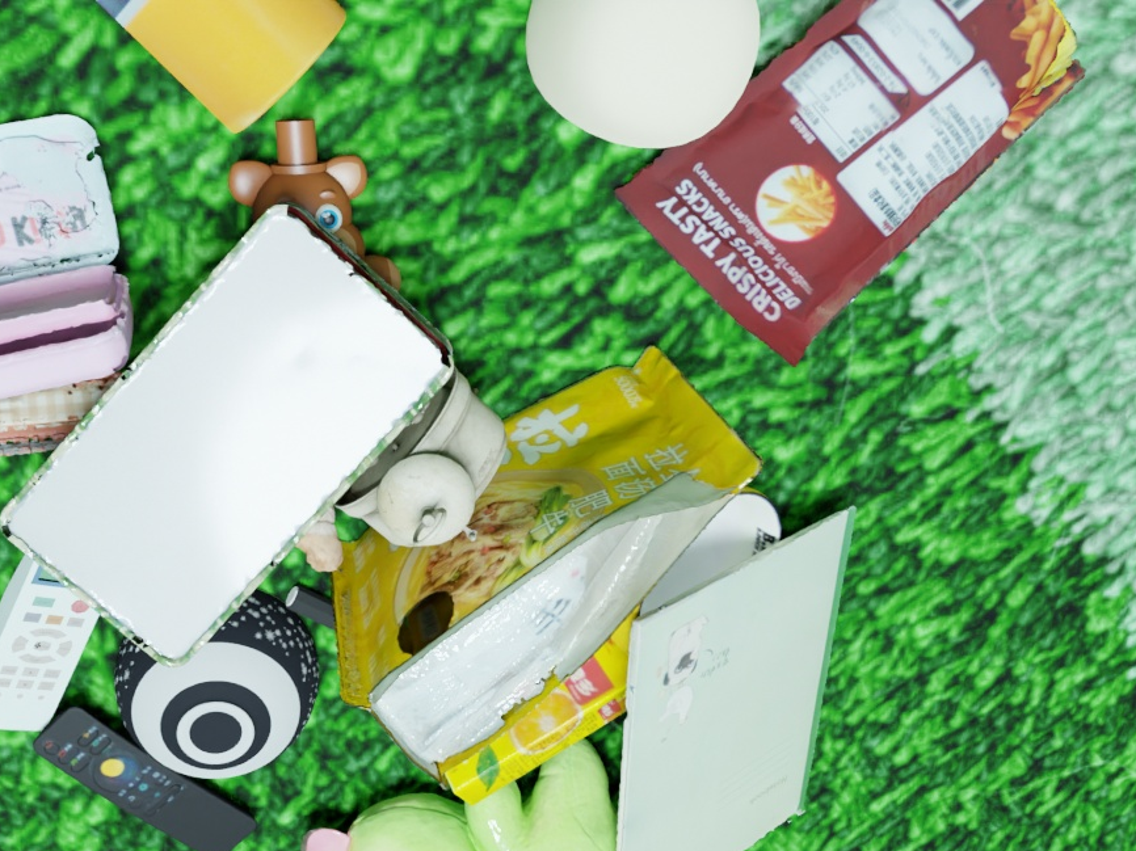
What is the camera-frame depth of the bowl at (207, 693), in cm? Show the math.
Opposite edges: (124, 726), (317, 652)
Real span across the line of sight ≈ 12.0 cm
Apparent span = sqrt((317 - 124)^2 + (726 - 652)^2) = 207 px
Focal length ≈ 1200 px
Depth = focal length * real span / apparent span = 1200 * 12.0 / 207 = 69.6 cm
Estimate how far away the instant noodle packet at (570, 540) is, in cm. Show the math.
Opposite edges: (347, 702), (718, 414)
Real span across the line of sight ≈ 24.4 cm
Apparent span = sqrt((718 - 347)^2 + (702 - 414)^2) = 470 px
Depth = focal length * real span / apparent span = 1200 * 24.4 / 470 = 62.3 cm
